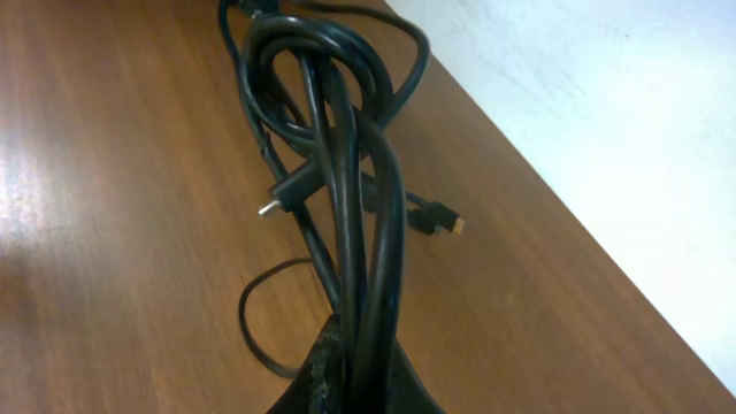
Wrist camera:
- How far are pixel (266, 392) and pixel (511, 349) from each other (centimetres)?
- About 27.9 cm
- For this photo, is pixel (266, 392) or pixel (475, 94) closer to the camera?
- Pixel (266, 392)
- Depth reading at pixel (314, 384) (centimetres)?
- About 6.2 cm
